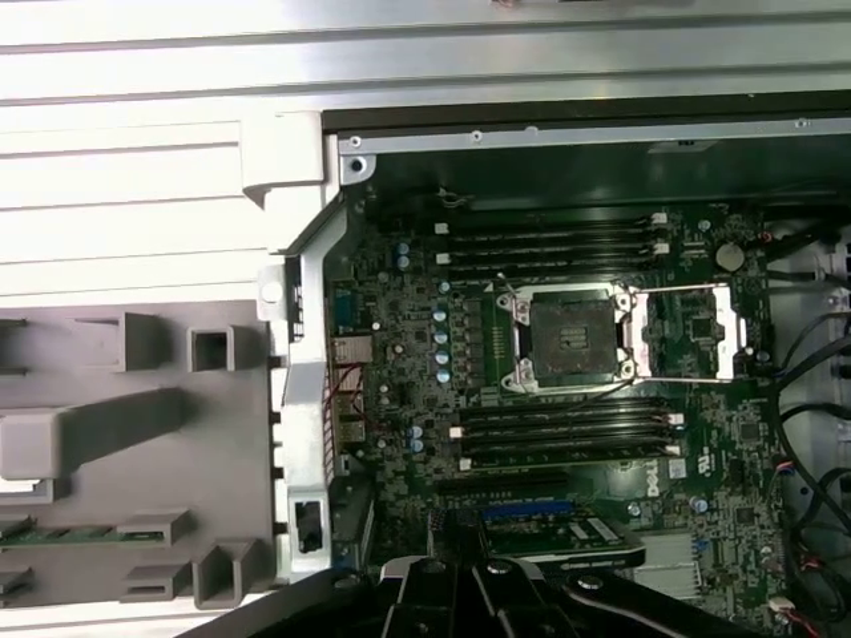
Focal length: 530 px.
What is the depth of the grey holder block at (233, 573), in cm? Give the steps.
Actual span ≈ 5.2 cm
Edge pixels: (193, 576), (268, 572)
Span in pixels = √((268 - 193)² + (576 - 572)²) = 75 px
Distance = focal length · actual span / span in pixels = 530 · 5.2 / 75 = 36.7 cm
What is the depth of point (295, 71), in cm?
38.5
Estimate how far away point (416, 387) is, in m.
0.361
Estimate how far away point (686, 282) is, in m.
0.369
